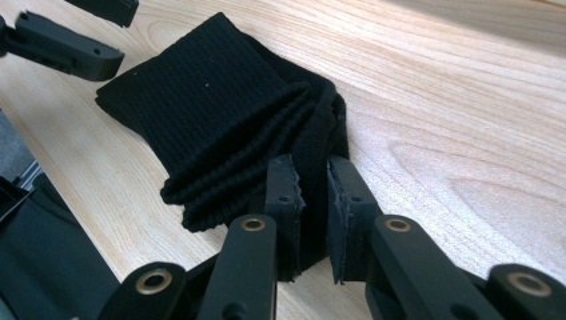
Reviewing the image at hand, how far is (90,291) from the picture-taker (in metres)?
0.212

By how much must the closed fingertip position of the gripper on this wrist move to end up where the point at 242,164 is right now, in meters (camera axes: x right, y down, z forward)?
(-0.024, -0.005, -0.003)

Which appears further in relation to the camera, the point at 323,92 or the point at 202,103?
the point at 202,103

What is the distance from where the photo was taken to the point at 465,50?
135mm

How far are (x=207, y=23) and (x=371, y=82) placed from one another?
0.097 meters

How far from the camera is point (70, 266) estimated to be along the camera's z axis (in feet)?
0.742

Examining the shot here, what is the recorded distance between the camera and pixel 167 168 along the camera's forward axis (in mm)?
146

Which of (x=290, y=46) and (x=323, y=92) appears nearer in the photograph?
(x=323, y=92)

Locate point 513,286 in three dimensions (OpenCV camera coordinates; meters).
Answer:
(0.041, 0.023, 0.052)

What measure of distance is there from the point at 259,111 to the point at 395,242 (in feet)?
0.232

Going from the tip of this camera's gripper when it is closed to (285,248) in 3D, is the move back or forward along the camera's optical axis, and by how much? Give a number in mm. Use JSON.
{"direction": "back", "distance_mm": 37}

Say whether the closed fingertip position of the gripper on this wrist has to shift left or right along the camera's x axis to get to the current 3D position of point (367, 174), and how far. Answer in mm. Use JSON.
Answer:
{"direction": "right", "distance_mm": 29}

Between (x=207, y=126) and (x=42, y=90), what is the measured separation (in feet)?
0.604

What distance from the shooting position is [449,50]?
0.452 feet

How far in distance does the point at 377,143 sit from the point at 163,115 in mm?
111

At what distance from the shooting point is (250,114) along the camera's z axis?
0.367ft

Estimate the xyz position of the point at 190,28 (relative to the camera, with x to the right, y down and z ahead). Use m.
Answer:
(-0.065, -0.092, 0.203)

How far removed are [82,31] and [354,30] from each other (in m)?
0.231

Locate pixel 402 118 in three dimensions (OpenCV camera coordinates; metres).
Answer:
(0.055, -0.019, 0.133)

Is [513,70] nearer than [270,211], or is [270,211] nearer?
[270,211]

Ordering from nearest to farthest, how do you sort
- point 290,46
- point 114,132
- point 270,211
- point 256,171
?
point 270,211 → point 256,171 → point 290,46 → point 114,132

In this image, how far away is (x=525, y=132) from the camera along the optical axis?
11.5 centimetres

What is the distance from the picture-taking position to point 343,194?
0.254ft

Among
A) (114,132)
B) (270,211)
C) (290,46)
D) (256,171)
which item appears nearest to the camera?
(270,211)

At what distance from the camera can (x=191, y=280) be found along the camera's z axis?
6.1cm

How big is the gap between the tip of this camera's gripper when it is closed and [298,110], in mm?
27

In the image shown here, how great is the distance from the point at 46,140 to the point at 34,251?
104 millimetres
